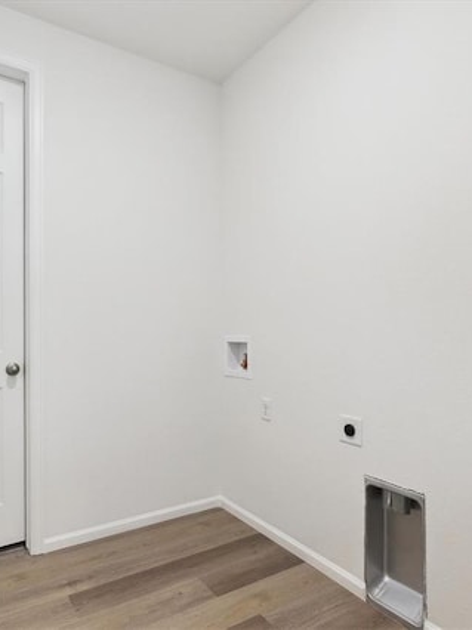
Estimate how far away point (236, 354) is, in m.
2.605
